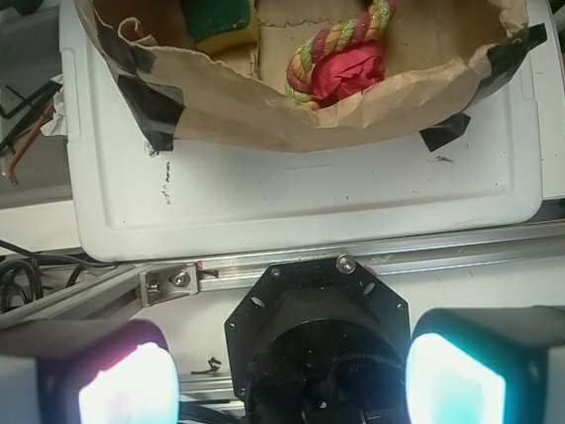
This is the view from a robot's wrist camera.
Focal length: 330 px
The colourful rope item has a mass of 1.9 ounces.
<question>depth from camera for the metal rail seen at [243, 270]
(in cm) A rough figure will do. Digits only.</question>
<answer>28</answer>
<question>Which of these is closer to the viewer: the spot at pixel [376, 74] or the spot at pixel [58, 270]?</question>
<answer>spot at pixel [376, 74]</answer>
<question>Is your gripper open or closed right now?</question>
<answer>Open</answer>
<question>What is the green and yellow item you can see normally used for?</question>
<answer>Scrubbing and cleaning dishes</answer>
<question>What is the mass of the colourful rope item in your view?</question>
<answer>1.9 ounces</answer>
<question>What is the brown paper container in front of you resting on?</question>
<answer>It is resting on a white plastic surface that looks like a tray or lid.</answer>
